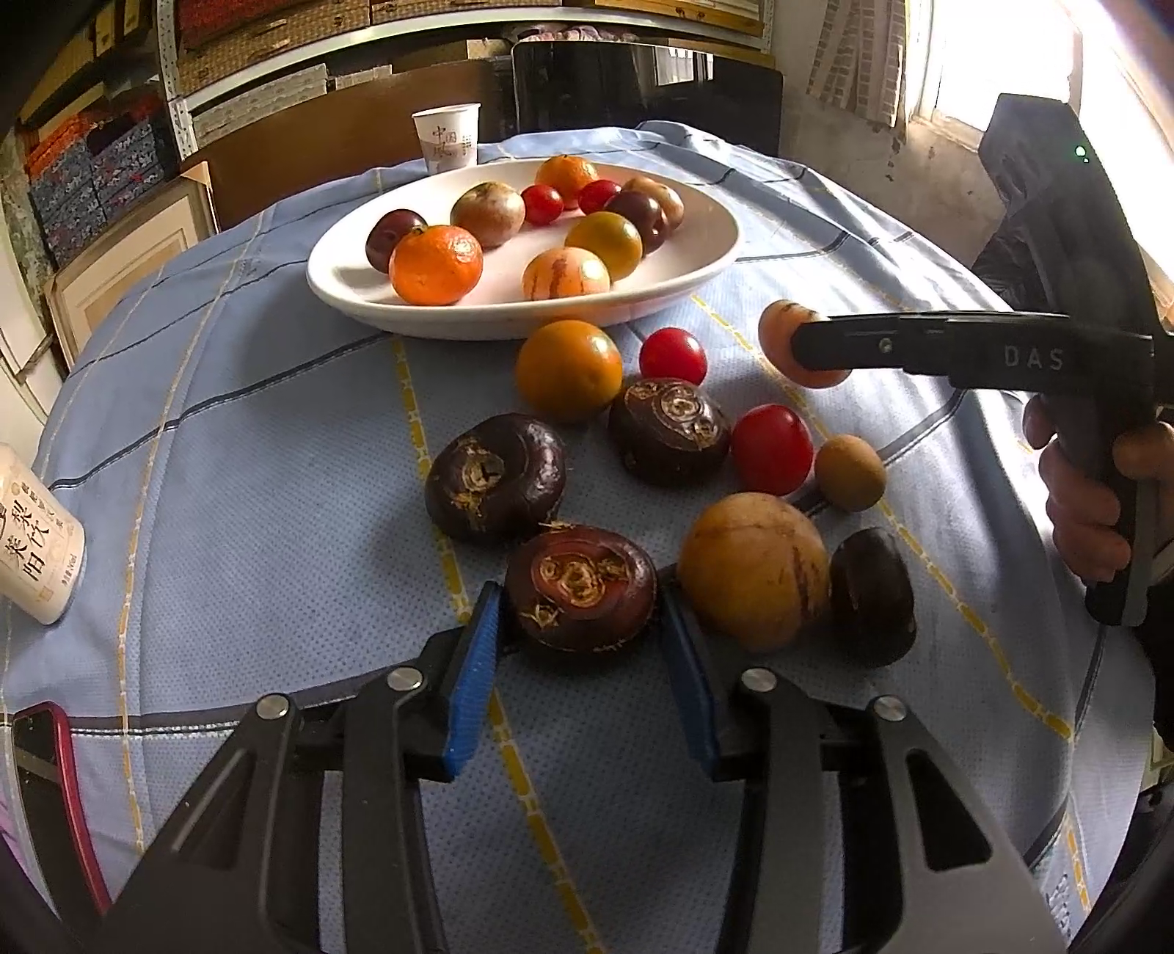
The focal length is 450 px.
Measuring distance in pixels from the image's bottom edge, which of the paper cup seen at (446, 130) or the dark brown fruit seen at (495, 485) is farther? the paper cup
Assuming identical actual sizes, which would cover fewer pixels: the dark brown fruit seen at (495, 485) or the paper cup? the paper cup
